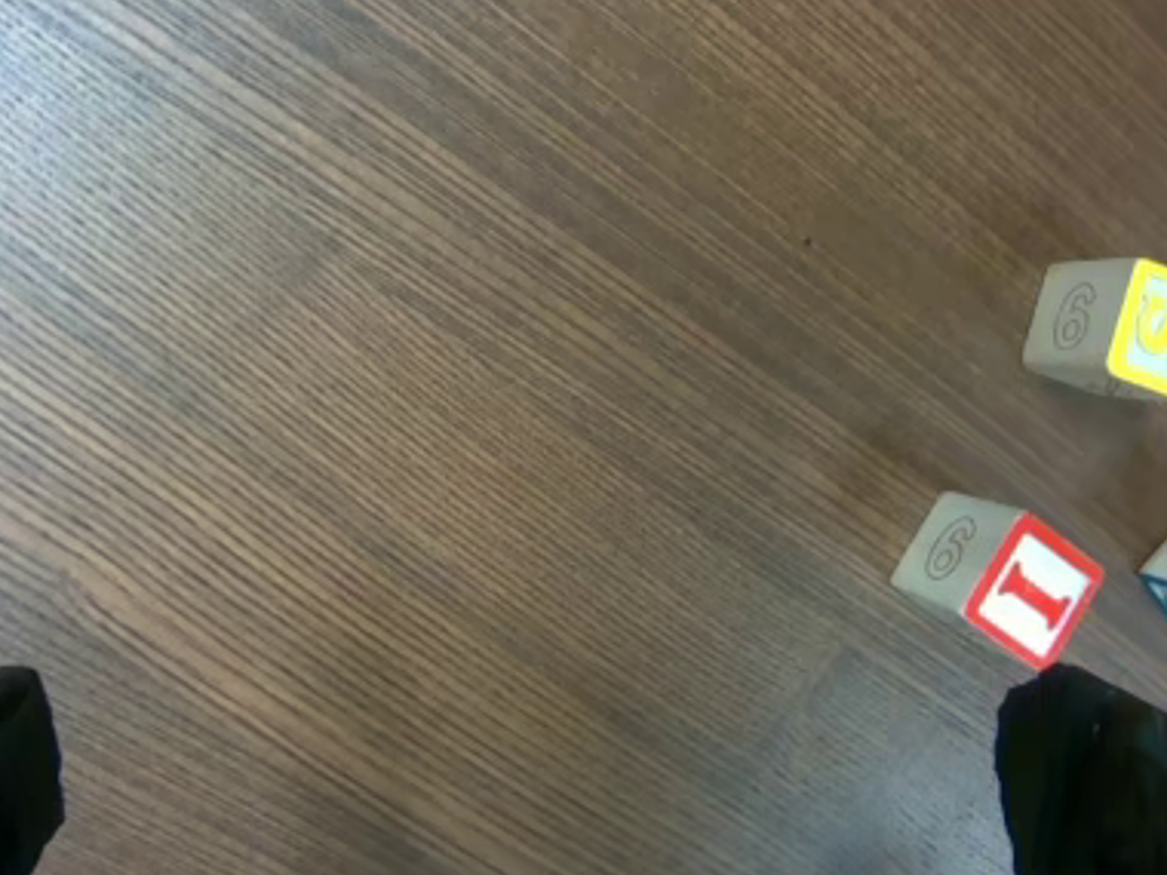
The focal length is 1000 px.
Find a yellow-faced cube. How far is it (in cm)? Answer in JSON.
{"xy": [1128, 330], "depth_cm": 24.0}
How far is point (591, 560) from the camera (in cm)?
24.4
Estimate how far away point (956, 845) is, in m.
0.269
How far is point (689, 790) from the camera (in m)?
0.252
